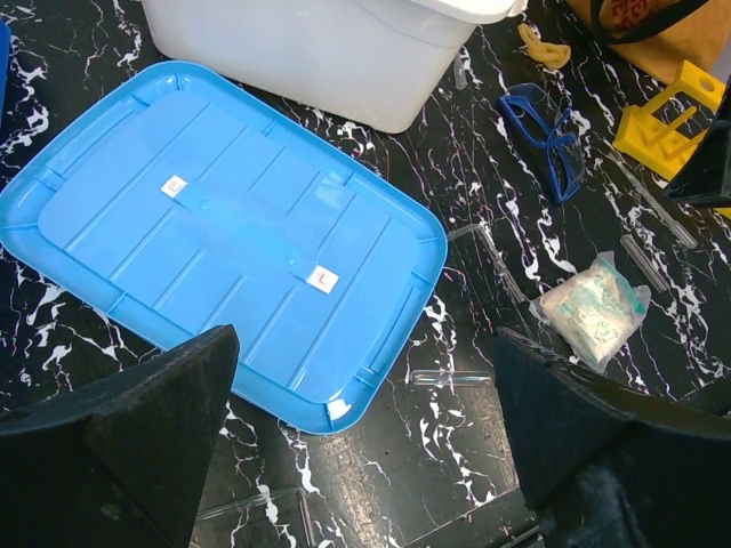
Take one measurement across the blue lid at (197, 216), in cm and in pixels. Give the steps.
True size ~ 34.3 cm
Edges: (61, 132), (403, 344)
Size in the image = sqrt((403 - 61)**2 + (344 - 132)**2) = 402 px
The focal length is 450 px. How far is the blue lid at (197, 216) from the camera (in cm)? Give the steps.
Depth = focal length * true size / size in the image = 450 * 34.3 / 402 = 38.4 cm
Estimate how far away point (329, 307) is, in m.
0.390
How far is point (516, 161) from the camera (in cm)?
52.0
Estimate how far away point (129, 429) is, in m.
0.083
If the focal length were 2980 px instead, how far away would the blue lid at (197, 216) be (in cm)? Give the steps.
Depth = focal length * true size / size in the image = 2980 * 34.3 / 402 = 254.3 cm
